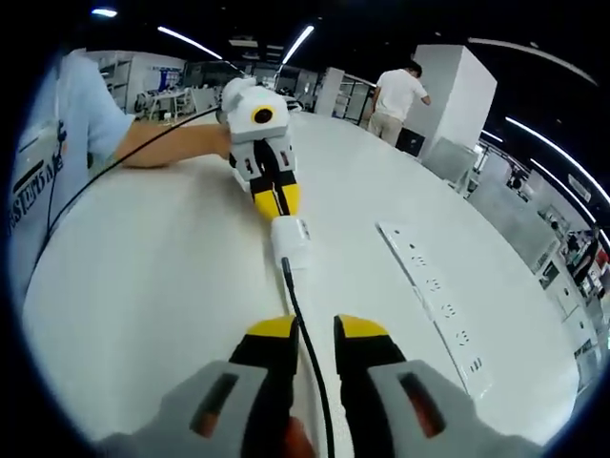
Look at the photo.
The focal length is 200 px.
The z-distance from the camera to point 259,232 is two hundred thirty-nine millimetres.
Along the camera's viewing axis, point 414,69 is one thousand four hundred forty-nine millimetres out.
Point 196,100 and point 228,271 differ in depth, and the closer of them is point 228,271.
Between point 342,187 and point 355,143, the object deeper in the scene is point 355,143.
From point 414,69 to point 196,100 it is two thousand ninety-five millimetres.
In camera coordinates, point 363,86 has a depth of five thousand one hundred thirty-nine millimetres.
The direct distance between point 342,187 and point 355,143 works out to five hundred fifty-five millimetres.
